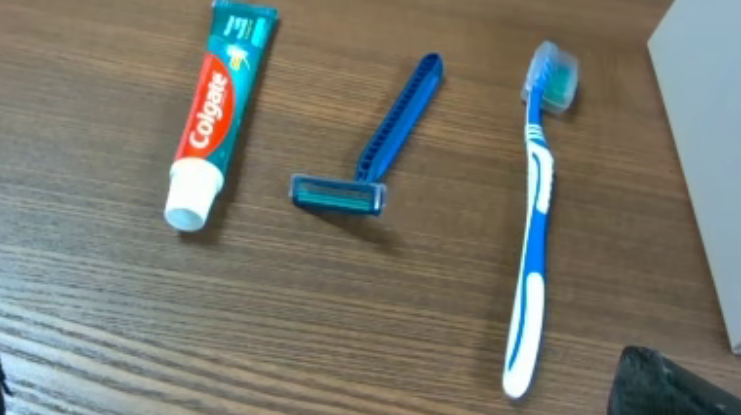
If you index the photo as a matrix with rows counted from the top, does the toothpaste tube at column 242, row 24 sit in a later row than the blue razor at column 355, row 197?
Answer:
No
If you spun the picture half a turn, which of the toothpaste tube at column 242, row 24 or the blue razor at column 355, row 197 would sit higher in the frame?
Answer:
The blue razor
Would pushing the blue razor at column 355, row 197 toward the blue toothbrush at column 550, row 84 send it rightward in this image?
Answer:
Yes
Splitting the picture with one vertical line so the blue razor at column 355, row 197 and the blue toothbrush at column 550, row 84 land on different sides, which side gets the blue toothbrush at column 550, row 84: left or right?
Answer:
Right
